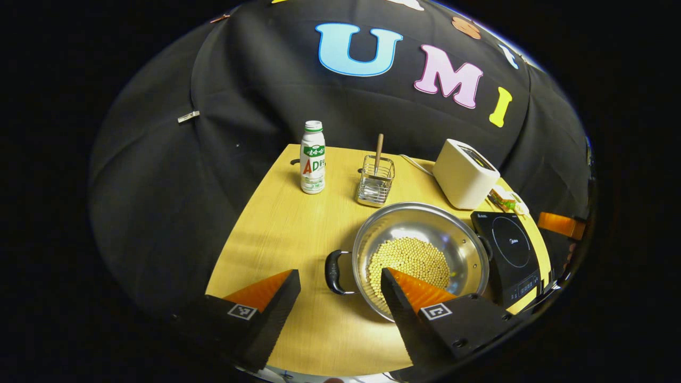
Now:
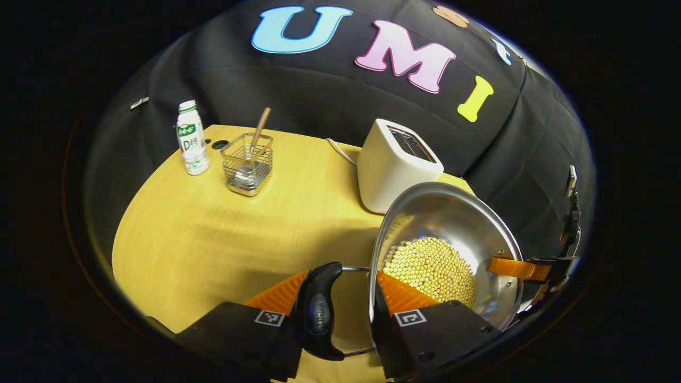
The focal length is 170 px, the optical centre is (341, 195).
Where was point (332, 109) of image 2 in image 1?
[399, 128]
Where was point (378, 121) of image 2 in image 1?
[449, 141]
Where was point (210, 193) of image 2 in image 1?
[343, 208]
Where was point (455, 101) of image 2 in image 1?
[487, 112]
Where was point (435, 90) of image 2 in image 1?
[472, 106]
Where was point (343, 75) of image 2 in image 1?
[405, 98]
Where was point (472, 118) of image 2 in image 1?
[500, 124]
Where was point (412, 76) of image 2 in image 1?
[455, 96]
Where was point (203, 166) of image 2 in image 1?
[323, 185]
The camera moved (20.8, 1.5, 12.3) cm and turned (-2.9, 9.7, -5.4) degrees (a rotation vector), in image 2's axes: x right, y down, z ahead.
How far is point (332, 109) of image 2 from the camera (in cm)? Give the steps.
Match in image 1: (399, 128)
Lens distortion: too large to triangulate
Depth ≈ 56.1 cm
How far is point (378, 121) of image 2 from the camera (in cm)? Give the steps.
Match in image 1: (449, 141)
Lens distortion: too large to triangulate
Depth ≈ 37.8 cm
